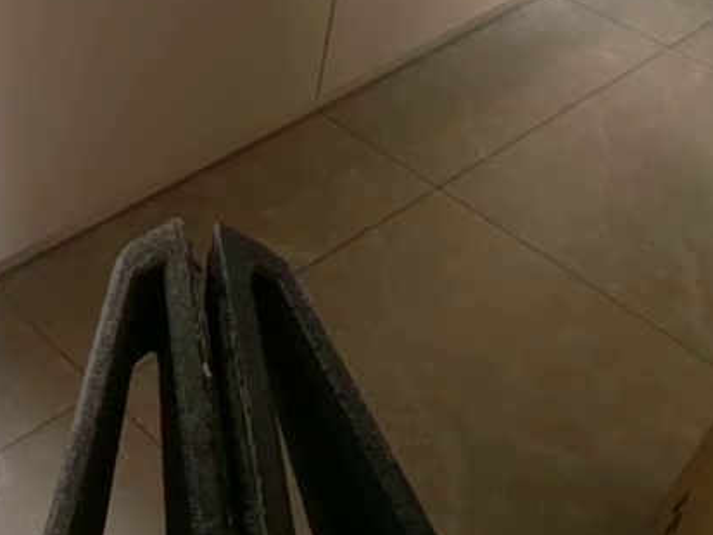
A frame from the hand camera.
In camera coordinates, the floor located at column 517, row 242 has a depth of 61.1 in.
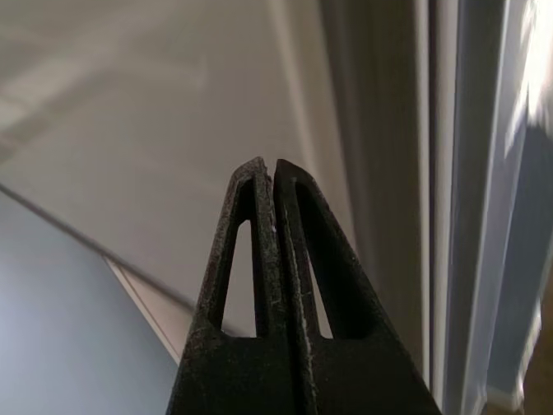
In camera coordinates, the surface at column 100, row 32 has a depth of 8.5 in.
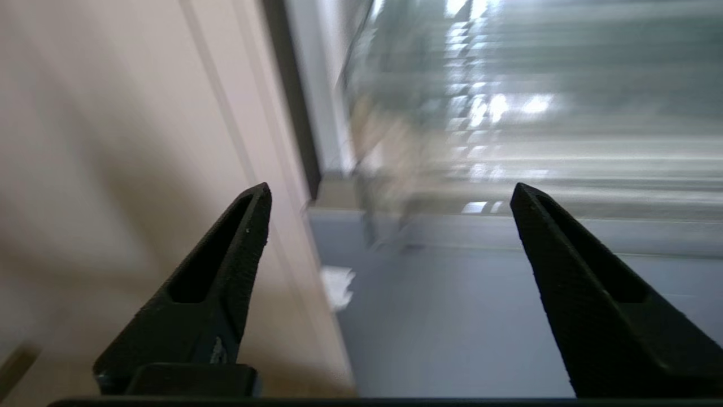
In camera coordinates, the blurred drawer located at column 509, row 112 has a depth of 14.4 in.
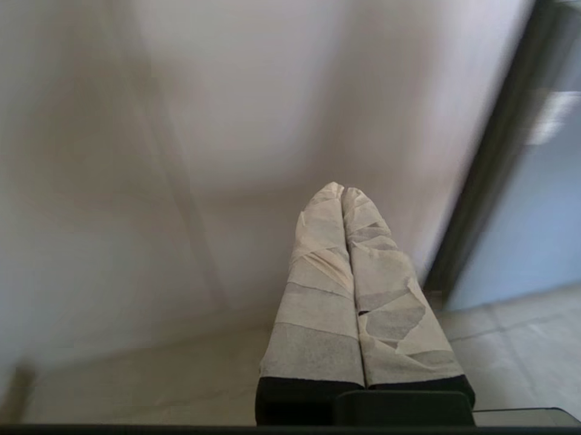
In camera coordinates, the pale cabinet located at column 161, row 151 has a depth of 24.2 in.
